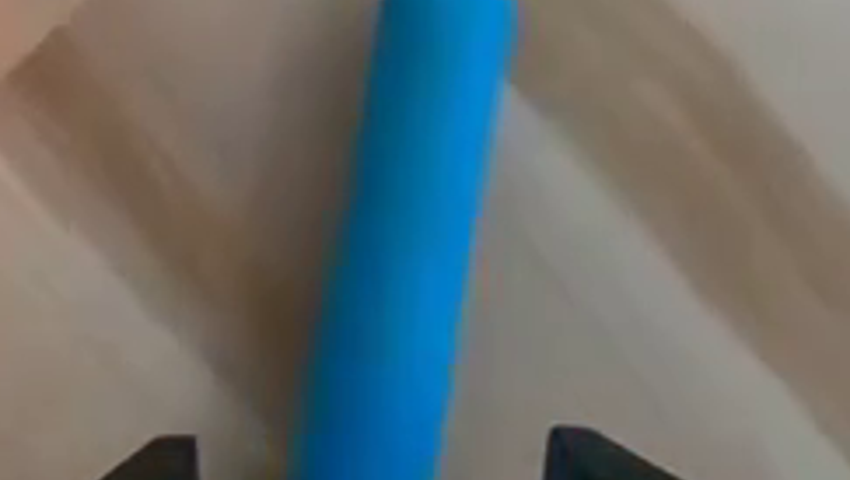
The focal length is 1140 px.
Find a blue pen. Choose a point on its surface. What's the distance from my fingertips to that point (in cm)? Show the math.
Where the fingertips would meet: pixel (368, 475), depth: about 10.9 cm
Blue pen: pixel (397, 282), depth: about 10.5 cm
Forward = object depth - fingertip depth = 10.5 - 10.9 = -0.4 cm
Right of the fingertips: about 0.2 cm
Down from the fingertips: about -1.9 cm
Total distance = sqrt(forward^2 + right^2 + down^2) = sqrt((-0.4)^2 + 0.2^2 + (-1.9)^2) = 2.0 cm
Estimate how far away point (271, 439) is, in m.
0.117
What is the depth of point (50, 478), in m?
0.117
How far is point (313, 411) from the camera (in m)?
0.110
